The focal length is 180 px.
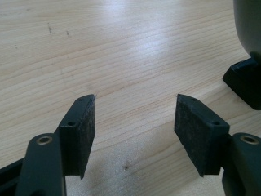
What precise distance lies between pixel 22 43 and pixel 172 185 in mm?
221

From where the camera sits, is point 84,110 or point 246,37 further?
point 246,37

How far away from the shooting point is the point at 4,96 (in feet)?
0.512

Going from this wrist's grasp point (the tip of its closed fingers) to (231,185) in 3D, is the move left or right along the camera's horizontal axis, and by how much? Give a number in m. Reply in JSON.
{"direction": "right", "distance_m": 0.036}

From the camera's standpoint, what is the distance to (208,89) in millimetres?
174

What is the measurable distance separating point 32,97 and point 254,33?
0.178 meters

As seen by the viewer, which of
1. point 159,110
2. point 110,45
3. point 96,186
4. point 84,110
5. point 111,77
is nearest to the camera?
point 84,110

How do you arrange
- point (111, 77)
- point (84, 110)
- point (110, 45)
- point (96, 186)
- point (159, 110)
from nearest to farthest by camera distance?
point (84, 110)
point (96, 186)
point (159, 110)
point (111, 77)
point (110, 45)

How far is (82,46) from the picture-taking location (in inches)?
8.16

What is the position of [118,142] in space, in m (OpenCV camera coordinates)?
(-0.009, 0.034, 0.135)

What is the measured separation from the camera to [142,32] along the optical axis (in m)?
0.232

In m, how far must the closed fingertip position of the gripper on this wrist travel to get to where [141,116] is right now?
0.038

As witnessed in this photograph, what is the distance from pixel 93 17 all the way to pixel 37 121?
17.6 centimetres

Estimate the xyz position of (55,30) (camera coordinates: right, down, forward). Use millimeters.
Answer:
(-100, -89, 227)

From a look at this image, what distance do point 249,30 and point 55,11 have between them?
253 mm

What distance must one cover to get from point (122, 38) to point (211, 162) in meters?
0.182

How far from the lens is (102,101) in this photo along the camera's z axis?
158 mm

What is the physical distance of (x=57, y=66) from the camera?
0.185 metres

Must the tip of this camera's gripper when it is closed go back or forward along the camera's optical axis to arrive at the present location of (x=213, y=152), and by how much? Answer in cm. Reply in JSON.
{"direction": "back", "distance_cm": 3.9}

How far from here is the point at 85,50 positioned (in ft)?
0.669

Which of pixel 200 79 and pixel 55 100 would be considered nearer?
pixel 55 100

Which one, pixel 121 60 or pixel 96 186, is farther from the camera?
pixel 121 60

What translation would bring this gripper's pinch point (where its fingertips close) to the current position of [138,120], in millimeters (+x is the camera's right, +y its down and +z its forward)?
(5, 11, 34)

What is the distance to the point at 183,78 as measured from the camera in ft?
0.594

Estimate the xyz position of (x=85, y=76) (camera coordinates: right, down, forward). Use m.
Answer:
(-0.046, -0.022, 0.177)

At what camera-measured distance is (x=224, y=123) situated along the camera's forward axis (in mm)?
73

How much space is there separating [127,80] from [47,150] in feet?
0.411
